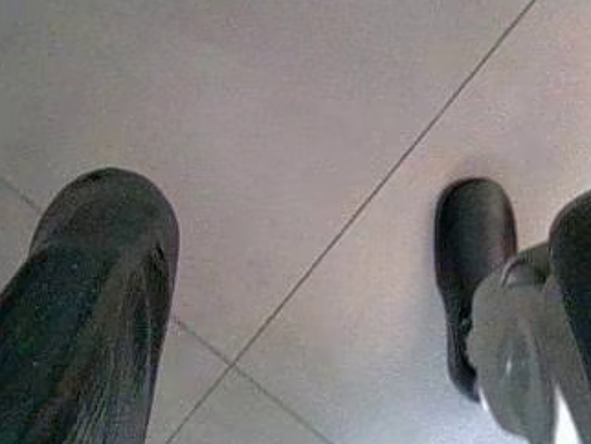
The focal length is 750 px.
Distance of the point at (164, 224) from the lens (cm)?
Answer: Maybe 9.3 cm.
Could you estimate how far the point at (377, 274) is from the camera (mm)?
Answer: 646 mm from the camera.
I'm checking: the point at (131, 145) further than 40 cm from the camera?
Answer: yes
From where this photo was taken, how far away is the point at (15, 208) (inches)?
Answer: The depth is 26.8 in.
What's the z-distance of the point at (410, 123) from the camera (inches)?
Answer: 24.5 in from the camera.
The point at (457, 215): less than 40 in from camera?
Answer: yes
